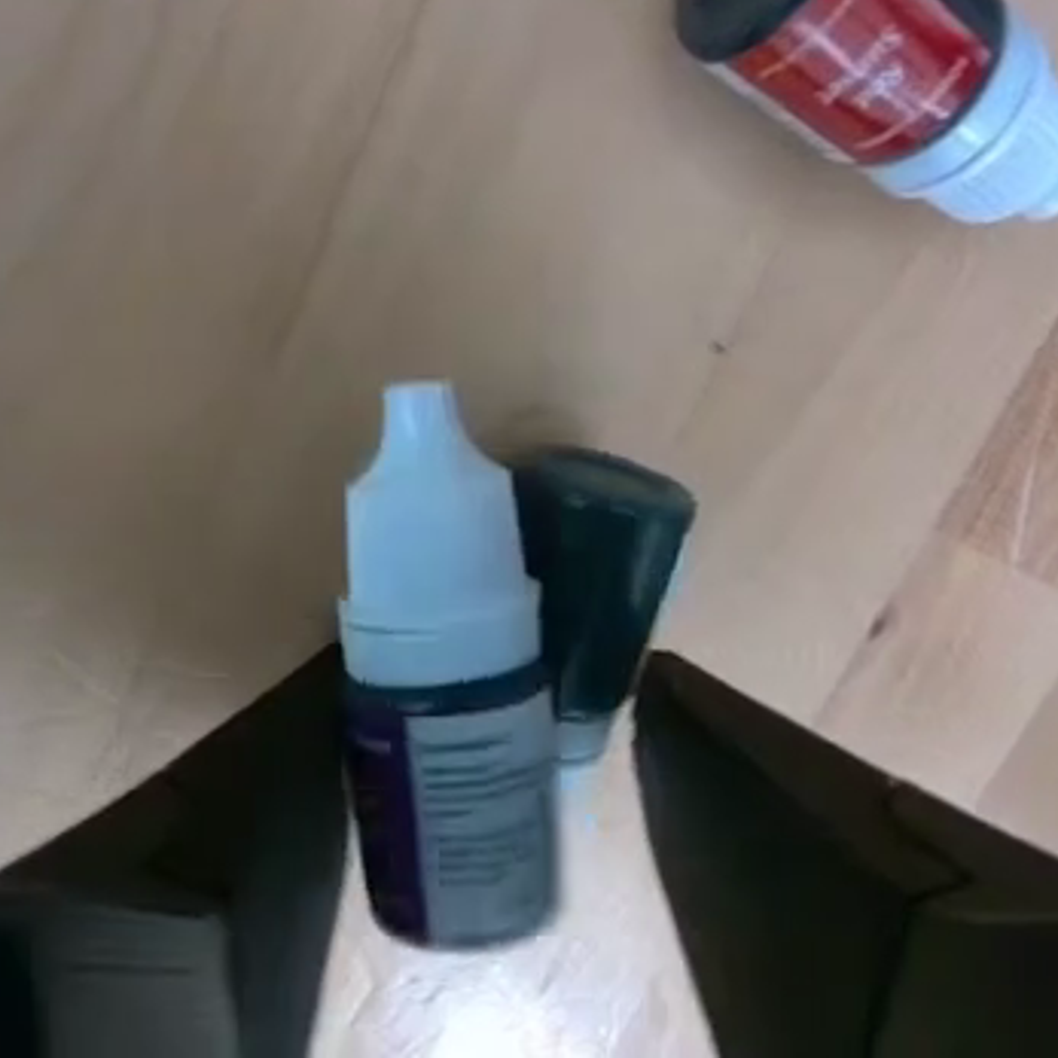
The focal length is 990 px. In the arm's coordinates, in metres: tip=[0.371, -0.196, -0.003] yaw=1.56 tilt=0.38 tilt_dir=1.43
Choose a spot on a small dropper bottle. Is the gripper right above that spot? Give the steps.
Small dropper bottle: at (446, 721)
Going straight down, the gripper lands at: (490, 691)
Gap right in the image ≈ -0.013 m
Gap up in the image ≈ 0.012 m, after correcting for the viewing angle (in raw pixels, the point is below the landing spot)
Image right, in the arm's axes = (cos(yaw), sin(yaw)) = (cos(1.56), sin(1.56)) = (0.011, 1.000)
Image up, in the arm's axes = (-sin(yaw), cos(yaw)) = (-1.000, 0.011)
Move = gap right × image right + gap up × image up = -0.013 × (0.011, 1.000) + 0.012 × (-1.000, 0.011) = (-0.012, -0.013) m
Goal = tip + move = (0.371, -0.196) + (-0.012, -0.013) = (0.359, -0.209) m
Length of the move = √((-0.012)² + (-0.013)²) = 0.018 m
Lined up (within 0.02 m)? 0.018 < 0.02, so yes
